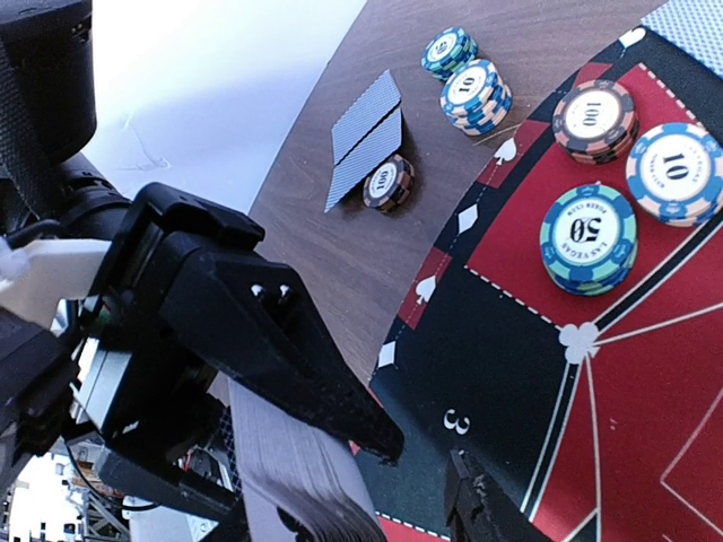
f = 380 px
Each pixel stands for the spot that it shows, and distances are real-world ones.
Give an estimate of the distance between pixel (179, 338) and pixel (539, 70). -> 21.7 cm
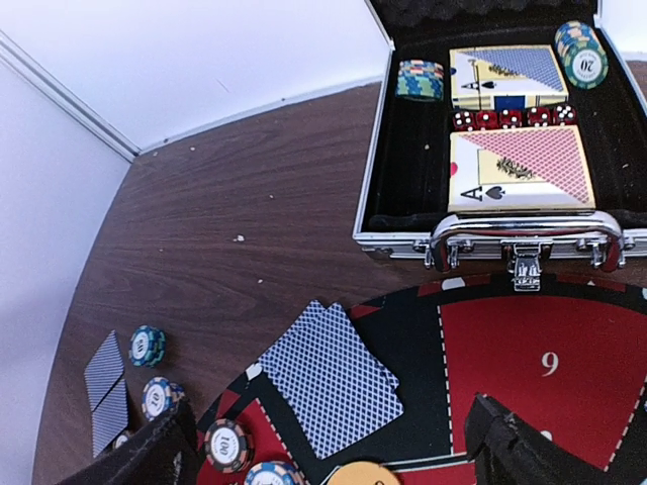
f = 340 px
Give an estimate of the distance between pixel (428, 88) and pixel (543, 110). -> 9.0 cm
